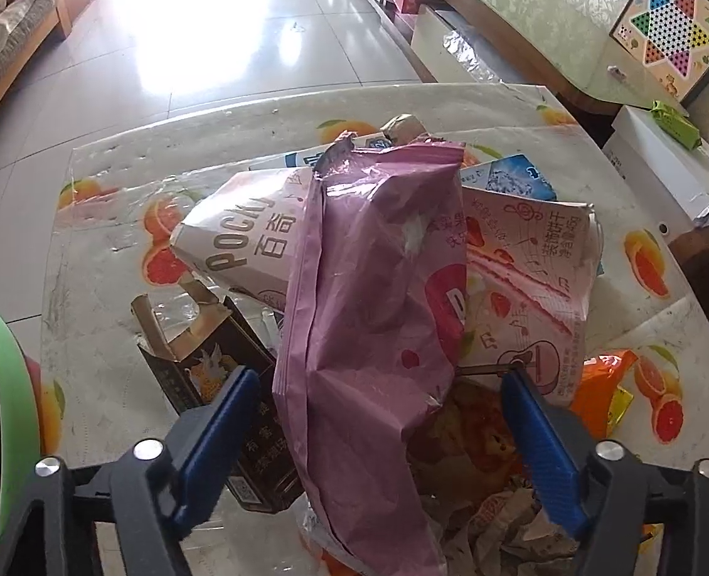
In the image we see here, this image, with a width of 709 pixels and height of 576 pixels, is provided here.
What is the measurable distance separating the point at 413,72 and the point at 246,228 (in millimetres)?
1232

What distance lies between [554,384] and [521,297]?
0.03 m

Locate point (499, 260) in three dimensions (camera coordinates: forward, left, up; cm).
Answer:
(13.1, -5.2, 1.0)

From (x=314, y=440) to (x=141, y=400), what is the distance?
0.15 m

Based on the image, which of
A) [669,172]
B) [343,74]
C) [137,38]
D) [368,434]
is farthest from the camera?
[137,38]

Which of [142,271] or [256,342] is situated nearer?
[256,342]

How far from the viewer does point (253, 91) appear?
3.328ft

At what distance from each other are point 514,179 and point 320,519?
24.0 cm

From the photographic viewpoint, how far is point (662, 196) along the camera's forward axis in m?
0.47

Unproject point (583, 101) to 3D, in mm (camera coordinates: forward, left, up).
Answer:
(503, -376, 310)

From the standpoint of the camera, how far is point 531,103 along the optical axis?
1.184 feet

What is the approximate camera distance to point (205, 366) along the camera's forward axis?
12.4cm

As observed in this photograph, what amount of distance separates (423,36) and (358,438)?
116.7 cm

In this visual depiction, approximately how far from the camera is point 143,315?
115 mm

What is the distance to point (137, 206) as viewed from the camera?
0.836 feet

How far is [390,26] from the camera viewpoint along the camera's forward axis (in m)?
1.17

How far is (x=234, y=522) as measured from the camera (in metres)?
0.17

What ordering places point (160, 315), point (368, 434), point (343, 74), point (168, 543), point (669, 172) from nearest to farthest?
point (168, 543) < point (368, 434) < point (160, 315) < point (669, 172) < point (343, 74)

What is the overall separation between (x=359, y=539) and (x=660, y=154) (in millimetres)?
666

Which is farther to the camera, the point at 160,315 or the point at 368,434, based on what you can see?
the point at 160,315

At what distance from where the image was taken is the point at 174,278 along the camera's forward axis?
230mm

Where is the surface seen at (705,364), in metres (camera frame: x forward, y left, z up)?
(0.226, -0.301, -0.071)

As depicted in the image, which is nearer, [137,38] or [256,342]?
[256,342]
